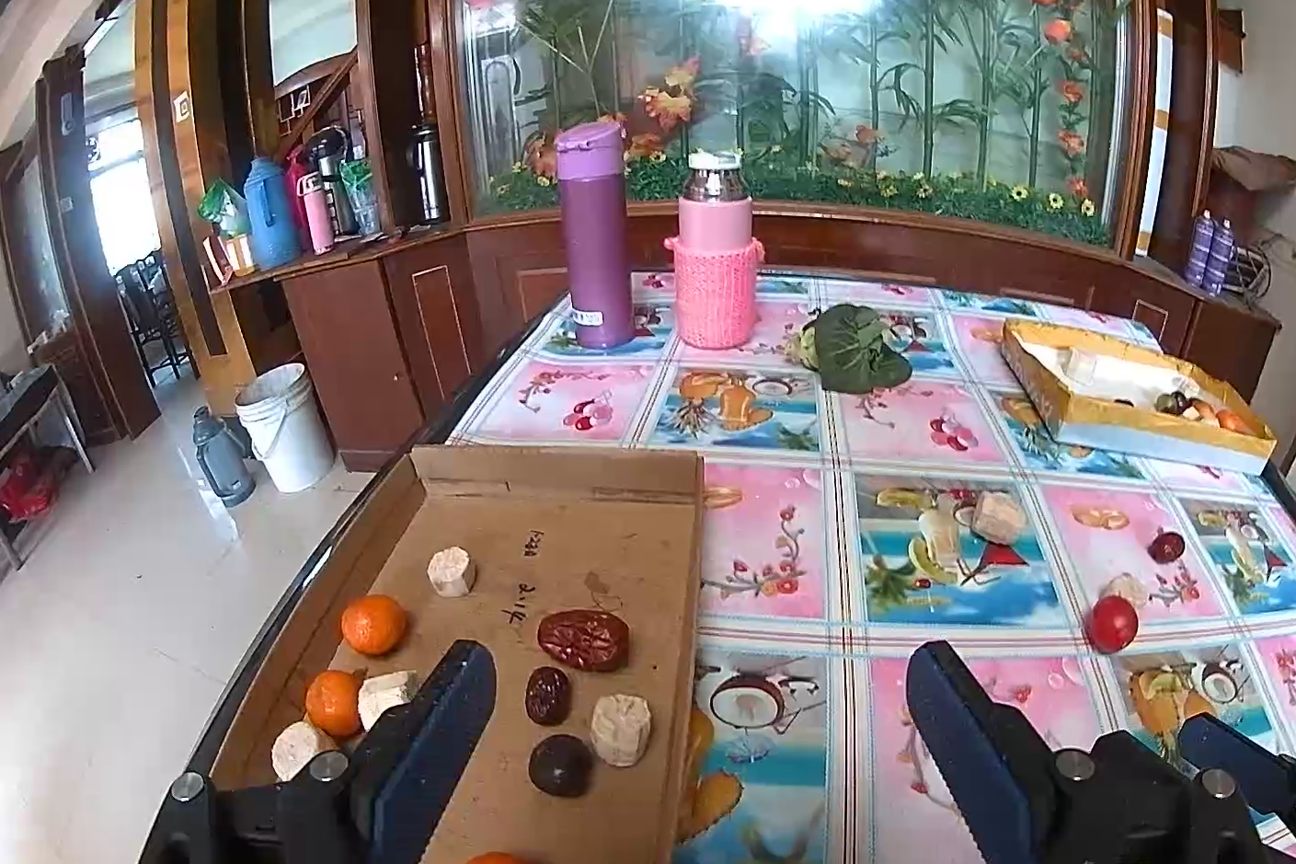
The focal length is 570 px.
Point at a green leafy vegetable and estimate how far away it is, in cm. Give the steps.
Location: (857, 348)
Opposite edges: (823, 311), (869, 393)
Span in the image = √((869 − 823)² + (393 − 311)²) = 94 px
True span ≈ 8.0 cm
Distance = focal length × true span / span in the image = 570 × 8.0 / 94 = 48.5 cm
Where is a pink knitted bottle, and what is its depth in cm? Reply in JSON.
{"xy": [716, 256], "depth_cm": 47.3}
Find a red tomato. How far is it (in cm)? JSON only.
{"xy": [1112, 624], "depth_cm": 23.9}
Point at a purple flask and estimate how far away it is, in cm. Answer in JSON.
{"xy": [595, 237], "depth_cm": 48.3}
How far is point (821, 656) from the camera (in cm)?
26.5
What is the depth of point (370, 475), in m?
1.637
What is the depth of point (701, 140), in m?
1.213
